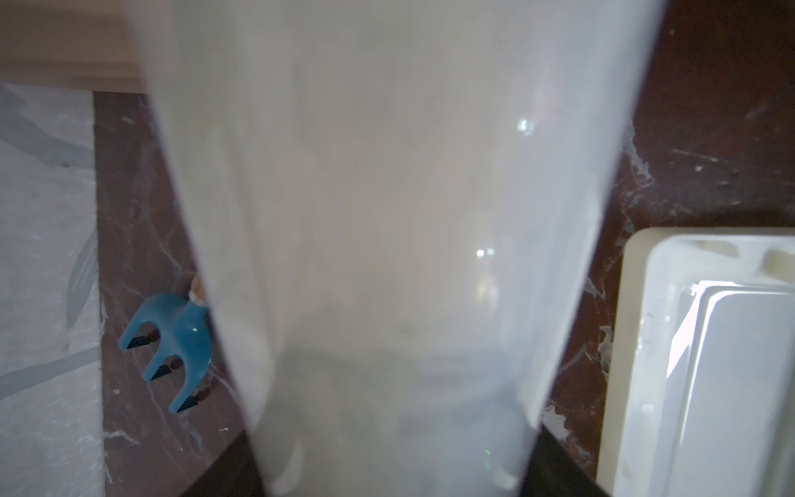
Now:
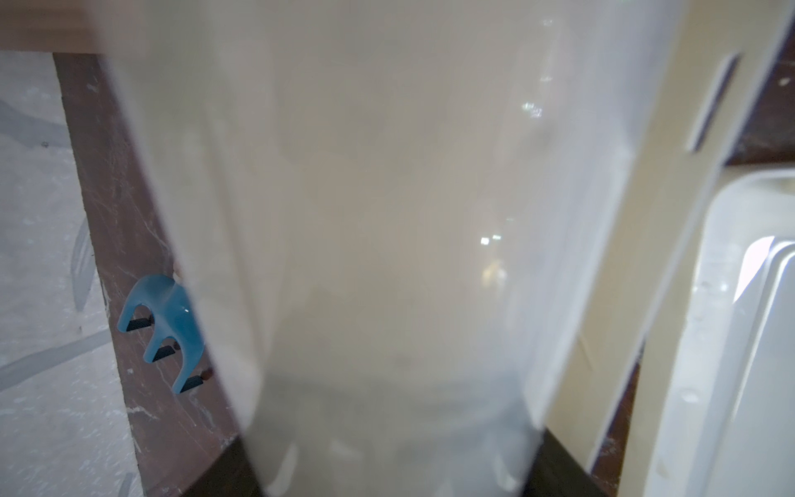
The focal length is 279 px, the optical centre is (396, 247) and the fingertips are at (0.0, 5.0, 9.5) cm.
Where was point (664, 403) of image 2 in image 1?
[625, 413]
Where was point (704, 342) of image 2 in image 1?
[654, 362]
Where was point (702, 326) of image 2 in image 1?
[651, 349]
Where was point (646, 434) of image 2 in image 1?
[613, 442]
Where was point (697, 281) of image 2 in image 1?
[643, 312]
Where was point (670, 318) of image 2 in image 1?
[626, 341]
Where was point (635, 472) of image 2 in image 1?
[607, 477]
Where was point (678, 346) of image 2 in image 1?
[633, 365]
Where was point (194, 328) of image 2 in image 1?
[202, 345]
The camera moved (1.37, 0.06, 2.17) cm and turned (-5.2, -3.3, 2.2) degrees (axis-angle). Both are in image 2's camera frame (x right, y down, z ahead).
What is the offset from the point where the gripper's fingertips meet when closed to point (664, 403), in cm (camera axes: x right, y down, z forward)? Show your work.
In image 1: (625, 413)
Lens distortion: small
Corrected for the turn = (625, 413) rotated by (5.2, 3.3, -2.2) degrees = (647, 379)
Disparity in y = 379 - 403 = -24 px
Pixels from centre = 379 - 247 = 132 px
Depth = (focal length · move down - pixels from centre · move ahead) / disparity = (279 · 0.06 - 132 · 2.17) / (-24) = (16.74 - 286.44) / (-24) = -269.7 / (-24) = 11.2 cm
Right of the camera ≈ 10.9 cm
Down from the camera ≈ 5.9 cm
From the fingertips = (right, down, depth) - fingertips = (10.9, 5.9, 11.2) - (0.0, 5.0, 9.5) = (10.9, 0.9, 1.7) cm
Would the fingertips close on that exact spot? no
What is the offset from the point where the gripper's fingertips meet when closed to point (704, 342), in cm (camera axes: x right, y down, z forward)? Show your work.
In image 1: (654, 362)
Lens distortion: small
Corrected for the turn = (654, 362) rotated by (5.2, 3.3, -2.2) degrees = (680, 329)
Disparity in x = 680 - 704 = -24 px
Pixels from centre = 680 - 396 = 284 px
Depth = (focal length · move right - pixels from centre · move ahead) / disparity = (279 · 1.37 - 284 · 2.17) / (-24) = (382.23 - 616.28) / (-24) = -234.05 / (-24) = 9.8 cm
Right of the camera ≈ 11.0 cm
Down from the camera ≈ 3.1 cm
From the fingertips = (right, down, depth) - fingertips = (11.0, 3.1, 9.8) - (0.0, 5.0, 9.5) = (11.0, -1.9, 0.3) cm
Would the fingertips close on that exact spot? no
